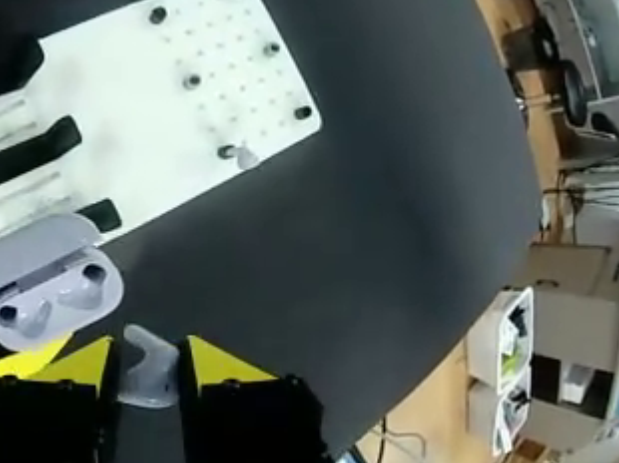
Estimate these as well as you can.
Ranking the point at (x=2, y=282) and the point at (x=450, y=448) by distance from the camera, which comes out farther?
point at (x=450, y=448)
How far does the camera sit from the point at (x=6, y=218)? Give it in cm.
23
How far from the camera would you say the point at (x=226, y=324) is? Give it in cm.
34
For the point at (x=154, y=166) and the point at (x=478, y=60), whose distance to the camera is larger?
point at (x=478, y=60)
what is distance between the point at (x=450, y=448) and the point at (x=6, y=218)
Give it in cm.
197
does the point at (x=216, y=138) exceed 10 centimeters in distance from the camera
yes
